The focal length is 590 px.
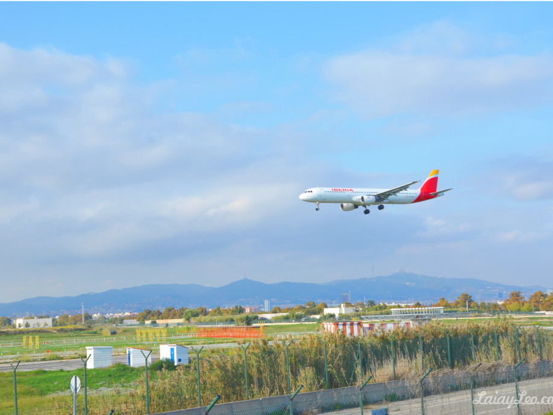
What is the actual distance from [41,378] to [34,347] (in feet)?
125

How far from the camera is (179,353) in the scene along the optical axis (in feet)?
125

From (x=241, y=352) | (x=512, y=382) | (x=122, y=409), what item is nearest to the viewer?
(x=122, y=409)

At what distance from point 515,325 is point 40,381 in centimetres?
2801

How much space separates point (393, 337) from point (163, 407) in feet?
39.9

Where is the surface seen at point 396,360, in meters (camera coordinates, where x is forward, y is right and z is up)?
(25.90, 5.24, -6.70)

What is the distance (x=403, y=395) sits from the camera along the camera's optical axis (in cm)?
2396

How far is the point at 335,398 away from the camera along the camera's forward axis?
21415mm

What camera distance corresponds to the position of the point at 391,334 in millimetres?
27325

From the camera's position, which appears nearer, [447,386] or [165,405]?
[165,405]

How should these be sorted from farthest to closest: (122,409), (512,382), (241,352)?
(512,382) → (241,352) → (122,409)

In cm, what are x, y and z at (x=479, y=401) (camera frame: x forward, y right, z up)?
(2188, 752, -716)

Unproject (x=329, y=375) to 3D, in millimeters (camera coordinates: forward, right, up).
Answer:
(23759, 2125, -6744)

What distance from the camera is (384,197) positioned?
211ft

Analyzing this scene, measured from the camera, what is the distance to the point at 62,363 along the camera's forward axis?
4682cm

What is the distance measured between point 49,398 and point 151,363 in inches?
535

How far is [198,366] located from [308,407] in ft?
15.3

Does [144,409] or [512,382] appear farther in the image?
[512,382]

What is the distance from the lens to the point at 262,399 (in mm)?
20136

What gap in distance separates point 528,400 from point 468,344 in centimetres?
994

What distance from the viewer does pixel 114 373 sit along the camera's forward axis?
1430 inches

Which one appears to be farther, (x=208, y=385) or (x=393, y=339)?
(x=393, y=339)

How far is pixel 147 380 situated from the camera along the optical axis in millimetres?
17444
